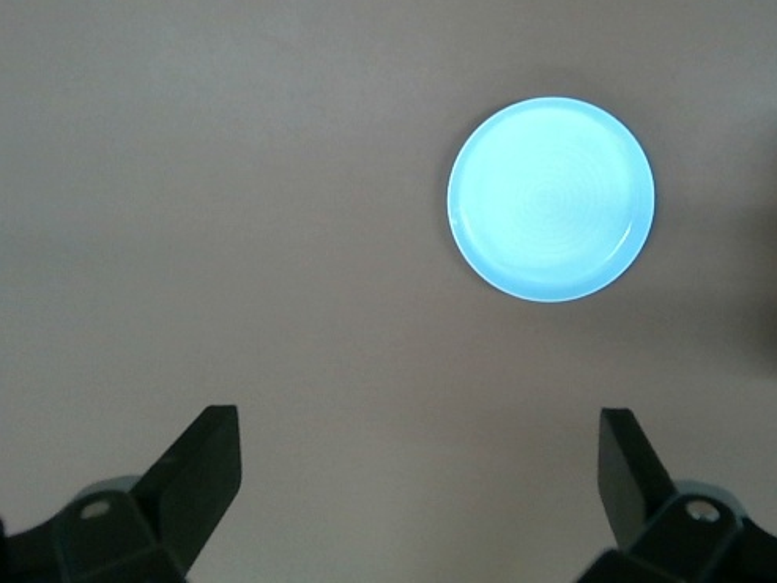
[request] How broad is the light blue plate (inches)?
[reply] Maybe 7.3 in.
